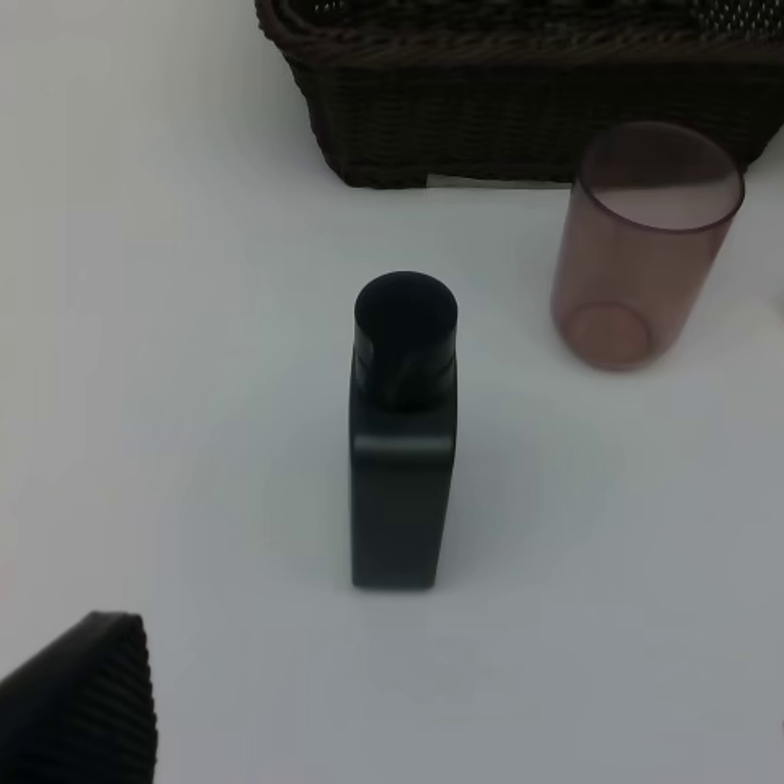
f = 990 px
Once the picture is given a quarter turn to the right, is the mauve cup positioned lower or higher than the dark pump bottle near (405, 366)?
lower
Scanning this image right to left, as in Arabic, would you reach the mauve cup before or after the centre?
before
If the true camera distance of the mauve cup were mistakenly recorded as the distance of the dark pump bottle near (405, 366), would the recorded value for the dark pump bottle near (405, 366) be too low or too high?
too high
